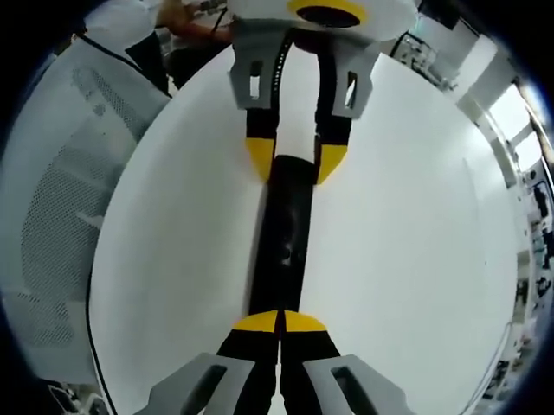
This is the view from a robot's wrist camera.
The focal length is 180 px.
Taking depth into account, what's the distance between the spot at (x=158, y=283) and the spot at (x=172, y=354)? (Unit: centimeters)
Just about 7.2 cm.
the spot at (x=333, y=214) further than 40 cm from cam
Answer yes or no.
No.
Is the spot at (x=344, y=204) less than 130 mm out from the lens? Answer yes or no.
No.
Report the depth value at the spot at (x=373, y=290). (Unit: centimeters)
About 14.8 cm from the camera.
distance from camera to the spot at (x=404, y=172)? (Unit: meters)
That's 0.187 m.
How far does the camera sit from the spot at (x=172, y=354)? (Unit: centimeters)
Close to 11.6 cm.
